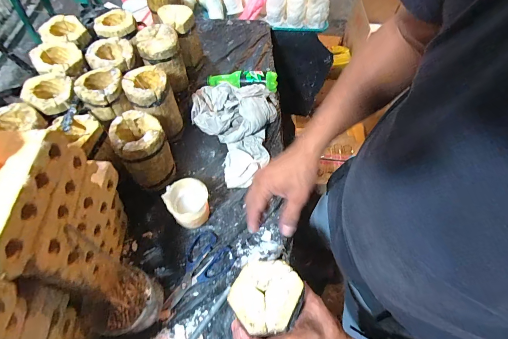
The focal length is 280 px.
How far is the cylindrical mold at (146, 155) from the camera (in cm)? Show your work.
Edges: (124, 112), (162, 188)
Actual size ~ 17.1 cm
Size in the image = sqrt((162 - 124)**2 + (188 - 112)**2) = 85 px
Depth = focal length * actual size / size in the image = 280 * 17.1 / 85 = 56.3 cm
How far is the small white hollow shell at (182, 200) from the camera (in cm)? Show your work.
Edges: (188, 177), (188, 229)
Actual size ~ 10.2 cm
Size in the image = 229 - 177 = 52 px
Depth = focal length * actual size / size in the image = 280 * 10.2 / 52 = 54.9 cm
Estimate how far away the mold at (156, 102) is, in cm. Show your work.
Edges: (138, 68), (170, 139)
Actual size ~ 17.3 cm
Size in the image = sqrt((170 - 138)**2 + (139 - 68)**2) = 78 px
Depth = focal length * actual size / size in the image = 280 * 17.3 / 78 = 62.1 cm
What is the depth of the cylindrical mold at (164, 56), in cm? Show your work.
Edges: (148, 26), (180, 92)
Actual size ~ 17.7 cm
Size in the image = sqrt((180 - 148)**2 + (92 - 26)**2) = 73 px
Depth = focal length * actual size / size in the image = 280 * 17.7 / 73 = 67.9 cm
